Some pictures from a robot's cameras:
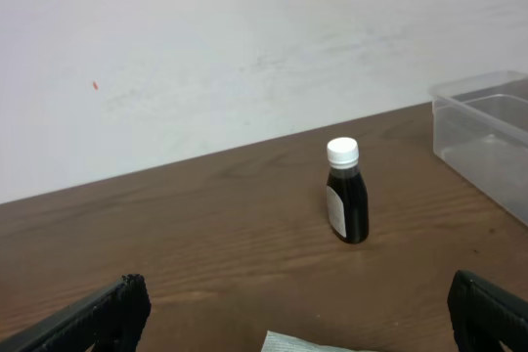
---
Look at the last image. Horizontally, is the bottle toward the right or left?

Right.

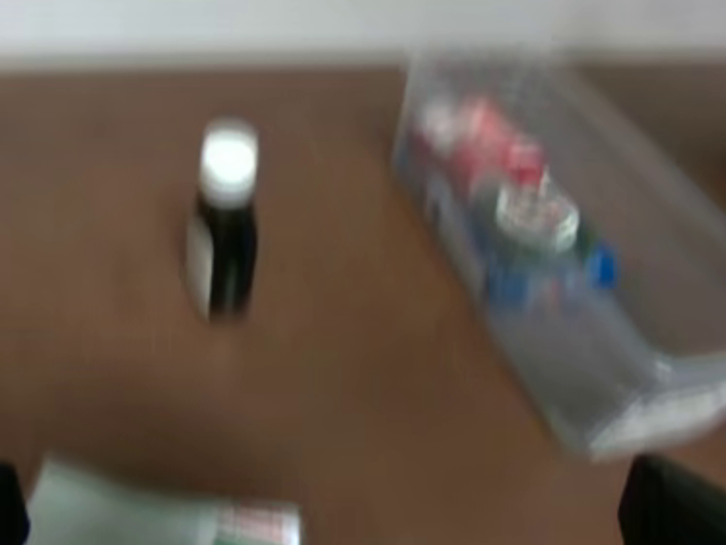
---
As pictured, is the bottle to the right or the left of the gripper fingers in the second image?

Left.

